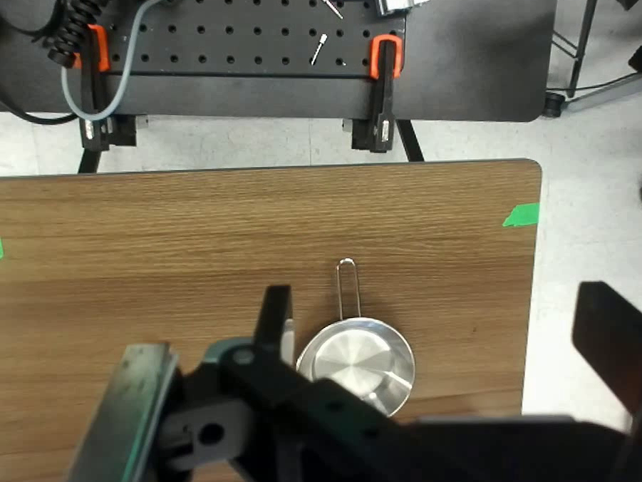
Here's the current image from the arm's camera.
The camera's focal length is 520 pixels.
> distance camera the point at <177, 412>
Around 10 centimeters
> If you stretched a string from the pan @ <355, 356> straight to the bench @ <135, 288>, how long would it be?
Around 25 centimeters
> Tell me which of the bench @ <135, 288> and the point at <608, 44> is more distant from the lens.
The point at <608, 44>
> Is the pan @ <355, 356> less than 40 centimeters out from the lens? True or false?
False
> Estimate the camera's range to the point at <17, 438>.
Around 59 centimeters
